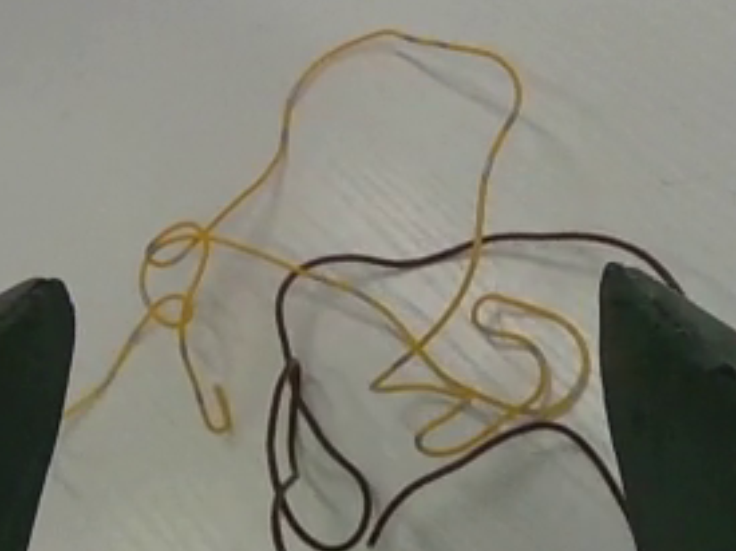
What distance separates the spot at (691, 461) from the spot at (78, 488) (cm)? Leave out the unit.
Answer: 19.7
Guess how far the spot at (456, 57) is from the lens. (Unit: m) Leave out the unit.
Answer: 0.278
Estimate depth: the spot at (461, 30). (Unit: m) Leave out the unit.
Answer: 0.281
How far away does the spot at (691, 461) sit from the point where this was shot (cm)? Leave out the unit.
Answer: 11.0
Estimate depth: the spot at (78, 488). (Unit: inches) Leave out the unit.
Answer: 10.8
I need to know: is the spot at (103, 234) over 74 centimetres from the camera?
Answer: no
